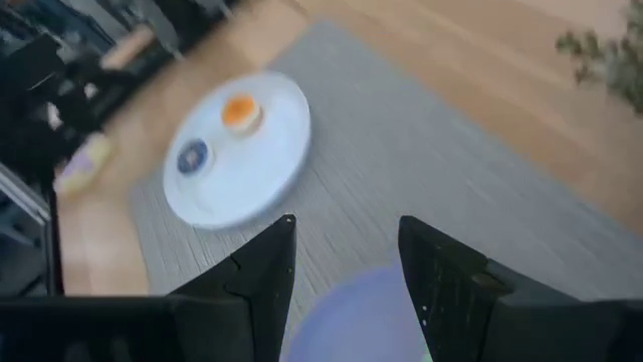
Query: Can you see whether point <368, 254> or point <330, 140> is farther from the camera?
Result: point <330, 140>
Query: quick q: point <393, 313> under 500 millimetres from the cam?
Result: yes
Query: Say the depth of point <362, 152>. Report lengths in mm.
Result: 328
Query: How far back is point <146, 56> relative to point <286, 330>, as seen by the camera in mm?
Result: 266
